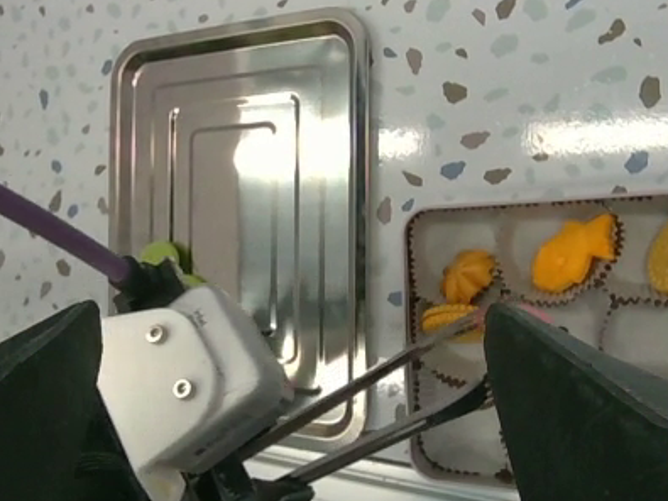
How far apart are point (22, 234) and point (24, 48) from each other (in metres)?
0.20

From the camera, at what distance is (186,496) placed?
213mm

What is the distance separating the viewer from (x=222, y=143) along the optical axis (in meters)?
0.57

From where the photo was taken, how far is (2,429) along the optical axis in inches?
3.84

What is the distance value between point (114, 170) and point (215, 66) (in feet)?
0.45

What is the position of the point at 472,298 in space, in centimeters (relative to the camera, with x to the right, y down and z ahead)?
(9.2, 3.2, 45.0)

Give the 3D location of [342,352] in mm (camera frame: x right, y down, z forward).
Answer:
(6, 80, 524)

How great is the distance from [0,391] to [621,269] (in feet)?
1.30

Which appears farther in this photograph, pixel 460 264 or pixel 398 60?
pixel 398 60

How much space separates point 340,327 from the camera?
52.5 cm

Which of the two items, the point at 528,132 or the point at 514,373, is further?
the point at 528,132

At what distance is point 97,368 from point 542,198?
14.83 inches

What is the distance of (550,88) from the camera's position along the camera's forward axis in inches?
18.11

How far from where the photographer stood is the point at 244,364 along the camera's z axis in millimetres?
184

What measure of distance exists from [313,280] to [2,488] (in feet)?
1.44

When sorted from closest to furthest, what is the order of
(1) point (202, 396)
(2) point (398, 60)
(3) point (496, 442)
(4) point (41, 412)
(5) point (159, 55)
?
(4) point (41, 412)
(1) point (202, 396)
(3) point (496, 442)
(2) point (398, 60)
(5) point (159, 55)

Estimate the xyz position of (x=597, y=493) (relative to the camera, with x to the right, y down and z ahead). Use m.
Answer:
(0.037, 0.034, 0.096)

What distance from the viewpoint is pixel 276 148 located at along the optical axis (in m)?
0.55

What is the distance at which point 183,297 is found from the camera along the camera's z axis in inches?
7.58

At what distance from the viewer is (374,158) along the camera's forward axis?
1.683 feet

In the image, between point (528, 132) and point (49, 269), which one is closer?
point (528, 132)

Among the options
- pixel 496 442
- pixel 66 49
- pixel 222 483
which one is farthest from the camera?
pixel 66 49

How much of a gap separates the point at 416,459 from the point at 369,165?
0.22 metres
